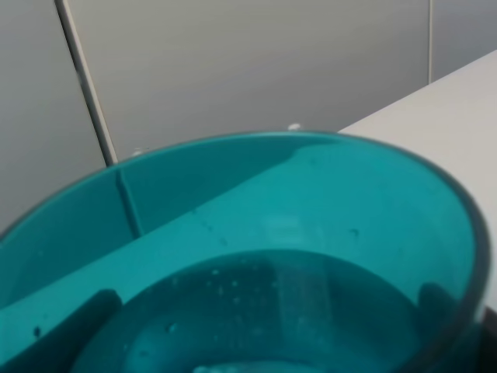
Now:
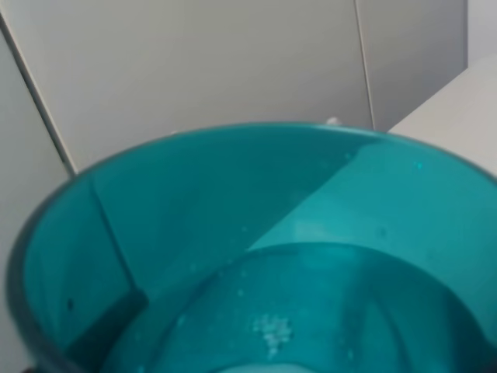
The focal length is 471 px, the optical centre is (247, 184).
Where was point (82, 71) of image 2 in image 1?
out of view
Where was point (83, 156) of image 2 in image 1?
[87, 26]
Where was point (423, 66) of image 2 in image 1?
[492, 16]
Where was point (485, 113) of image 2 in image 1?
out of view
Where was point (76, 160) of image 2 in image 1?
[77, 29]
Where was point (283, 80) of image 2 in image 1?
out of view
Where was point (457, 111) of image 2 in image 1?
out of view
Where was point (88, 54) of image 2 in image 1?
out of view
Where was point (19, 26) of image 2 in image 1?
out of view
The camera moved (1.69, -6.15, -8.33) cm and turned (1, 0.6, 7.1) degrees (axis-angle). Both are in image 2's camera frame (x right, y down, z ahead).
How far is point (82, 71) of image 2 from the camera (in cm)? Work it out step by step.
Same point in image 1: out of view, so can't triangulate
Estimated depth ~ 37.2 cm
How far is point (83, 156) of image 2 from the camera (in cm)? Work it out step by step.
Same point in image 1: (87, 26)
Lens distortion: small
Without the rotation = (87, 26) rotated by (-1, -0.6, -7.1) degrees = (65, 56)
Disparity in y = 56 - 156 = -100 px
Pixels from centre = 56 - 184 = -128 px
Depth = (focal length * move down - pixels from centre * move ahead) / disparity = (471 * (-6.15) - (-128) * (-8.33)) / (-100) = (-2896.65 - 1066.24) / (-100) = -3962.89 / (-100) = 39.6 cm
